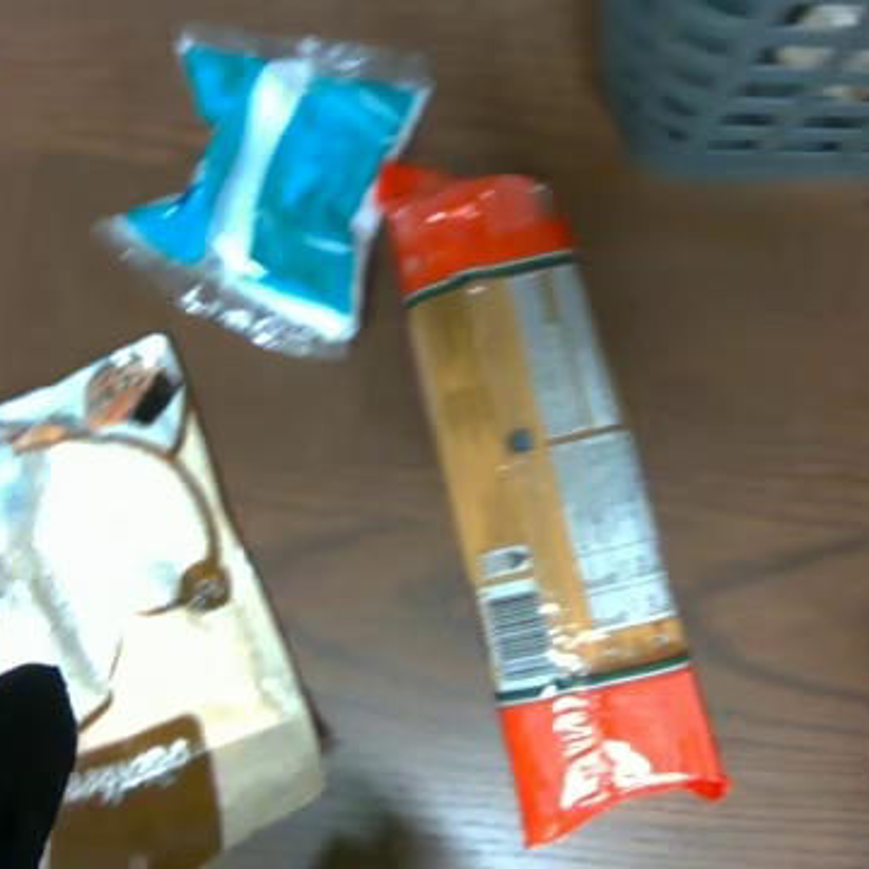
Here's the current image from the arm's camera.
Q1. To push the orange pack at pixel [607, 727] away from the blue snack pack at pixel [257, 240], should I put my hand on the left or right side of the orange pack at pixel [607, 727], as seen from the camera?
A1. left

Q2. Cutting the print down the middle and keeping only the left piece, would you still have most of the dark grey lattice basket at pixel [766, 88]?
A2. no

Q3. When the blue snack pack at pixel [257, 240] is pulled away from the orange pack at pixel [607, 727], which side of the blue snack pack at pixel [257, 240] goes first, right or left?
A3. left

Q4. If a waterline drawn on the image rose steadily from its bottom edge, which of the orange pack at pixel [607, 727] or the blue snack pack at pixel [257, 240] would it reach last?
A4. the blue snack pack

